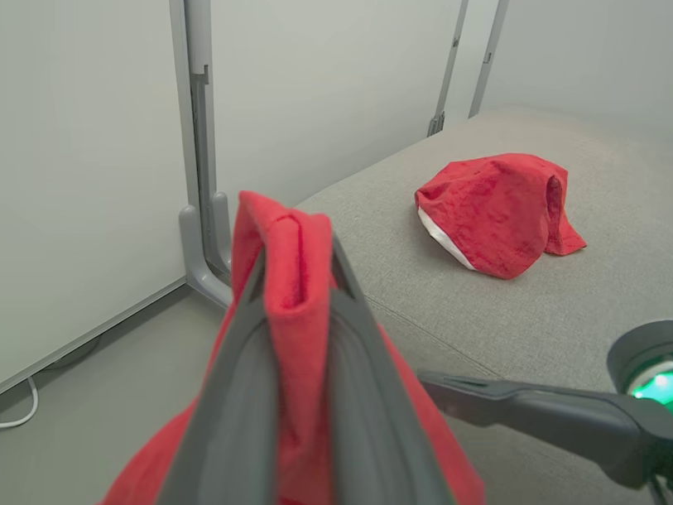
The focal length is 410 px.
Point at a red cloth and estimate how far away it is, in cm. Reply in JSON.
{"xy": [493, 197], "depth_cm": 46.2}
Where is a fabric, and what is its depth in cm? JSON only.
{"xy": [530, 328], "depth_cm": 40.7}
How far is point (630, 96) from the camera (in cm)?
111.1
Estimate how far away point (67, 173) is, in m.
0.59
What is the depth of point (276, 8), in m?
0.77
